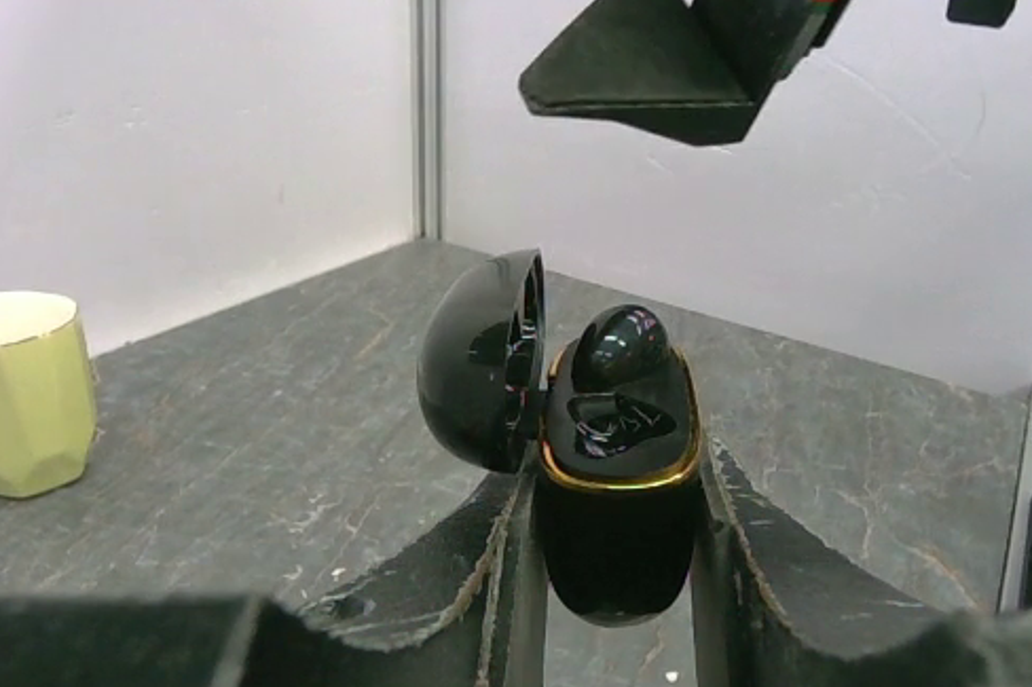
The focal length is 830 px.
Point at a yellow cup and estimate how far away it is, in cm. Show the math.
Location: (17, 364)
Edge pixels: (20, 292), (20, 497)
Size in the image = 497 - 292 = 205 px
True size ≈ 12.7 cm
Depth = focal length * true size / size in the image = 830 * 12.7 / 205 = 51.4 cm
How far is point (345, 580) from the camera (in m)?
0.479
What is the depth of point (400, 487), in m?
0.564
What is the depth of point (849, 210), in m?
0.818
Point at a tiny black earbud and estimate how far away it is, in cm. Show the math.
Location: (624, 343)
Edge pixels: (572, 369), (661, 325)
Size in the image = sqrt((661 - 572)^2 + (369 - 325)^2) = 99 px
True size ≈ 1.6 cm
Depth = focal length * true size / size in the image = 830 * 1.6 / 99 = 13.4 cm
